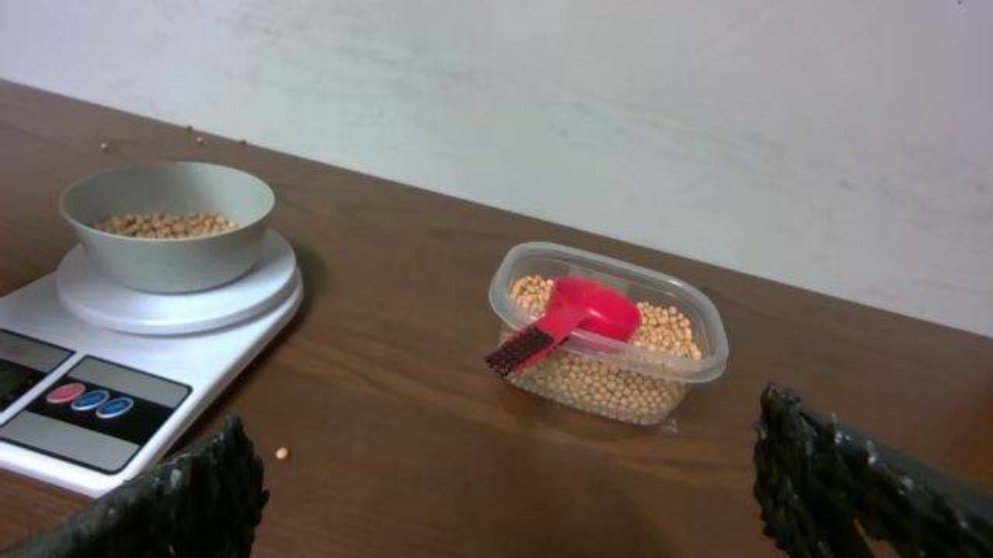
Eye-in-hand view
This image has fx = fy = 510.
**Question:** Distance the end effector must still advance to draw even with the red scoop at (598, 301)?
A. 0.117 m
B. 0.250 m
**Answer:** B

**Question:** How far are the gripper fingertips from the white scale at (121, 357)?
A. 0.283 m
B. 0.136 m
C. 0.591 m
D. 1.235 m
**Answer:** A

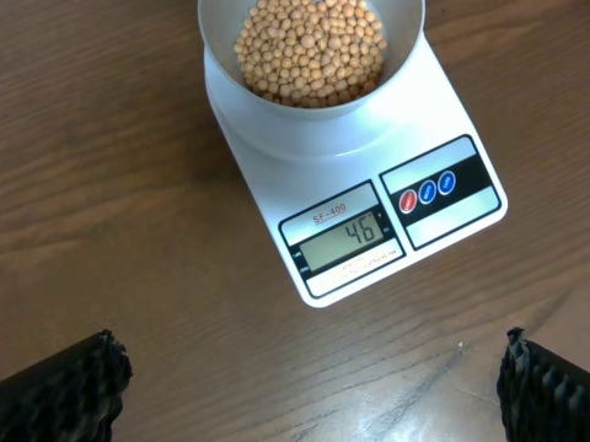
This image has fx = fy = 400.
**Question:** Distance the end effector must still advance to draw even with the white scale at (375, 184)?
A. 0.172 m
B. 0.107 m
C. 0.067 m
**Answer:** A

